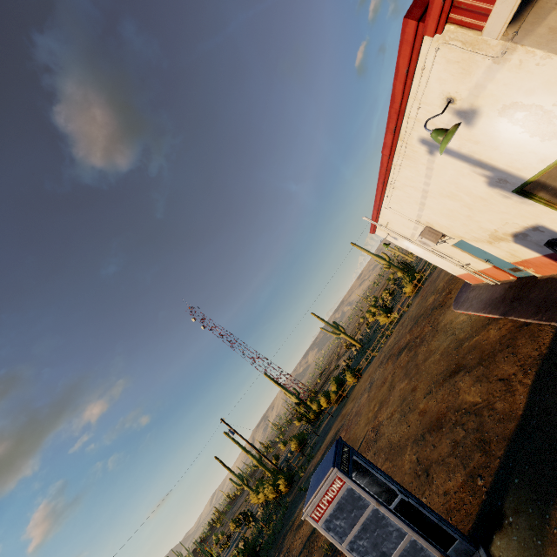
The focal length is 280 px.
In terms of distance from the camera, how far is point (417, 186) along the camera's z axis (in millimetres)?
6941

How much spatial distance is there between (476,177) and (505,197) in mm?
689

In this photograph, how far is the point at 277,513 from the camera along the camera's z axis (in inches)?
911

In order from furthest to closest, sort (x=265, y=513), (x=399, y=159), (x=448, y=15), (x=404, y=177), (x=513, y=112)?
(x=265, y=513) > (x=404, y=177) > (x=399, y=159) > (x=513, y=112) > (x=448, y=15)

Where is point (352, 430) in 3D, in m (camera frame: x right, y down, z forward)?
(4.46, 9.22, 16.91)

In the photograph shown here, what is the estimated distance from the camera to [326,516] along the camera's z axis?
4.36 metres

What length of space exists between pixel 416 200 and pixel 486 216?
178cm

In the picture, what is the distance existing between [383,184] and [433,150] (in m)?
2.51

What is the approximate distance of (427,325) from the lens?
15.1m

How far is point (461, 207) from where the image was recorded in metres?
6.67

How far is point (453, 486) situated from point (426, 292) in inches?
688

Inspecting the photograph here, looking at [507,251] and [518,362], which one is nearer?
[518,362]

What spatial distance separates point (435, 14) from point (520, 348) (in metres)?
7.20

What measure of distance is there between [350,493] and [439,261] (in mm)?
10425

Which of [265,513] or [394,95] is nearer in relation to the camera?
[394,95]

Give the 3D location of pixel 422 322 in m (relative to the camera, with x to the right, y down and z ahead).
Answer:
(8.47, 2.58, 16.38)

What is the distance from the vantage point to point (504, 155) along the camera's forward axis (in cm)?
441

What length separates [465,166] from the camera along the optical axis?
520 cm

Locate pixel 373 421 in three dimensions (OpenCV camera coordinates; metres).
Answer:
(4.72, 7.10, 13.80)

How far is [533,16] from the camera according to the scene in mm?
2898

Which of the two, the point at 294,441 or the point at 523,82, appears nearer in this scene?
the point at 523,82

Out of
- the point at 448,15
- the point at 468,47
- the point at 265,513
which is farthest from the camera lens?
the point at 265,513

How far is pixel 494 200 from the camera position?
5668mm
